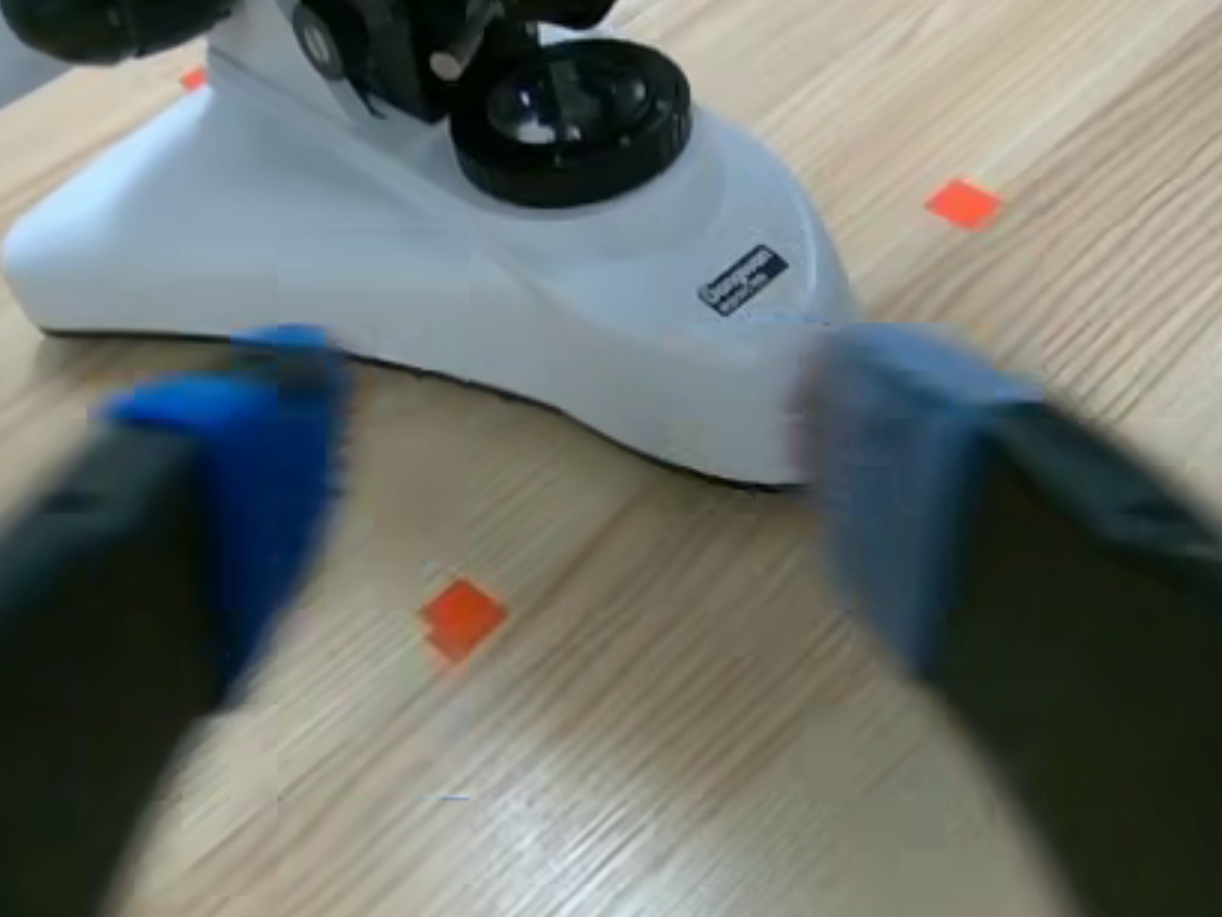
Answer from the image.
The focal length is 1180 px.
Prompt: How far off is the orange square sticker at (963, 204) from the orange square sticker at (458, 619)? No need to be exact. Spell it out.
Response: Two hundred sixteen millimetres

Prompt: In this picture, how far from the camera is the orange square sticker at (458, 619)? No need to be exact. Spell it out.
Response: Three hundred eleven millimetres

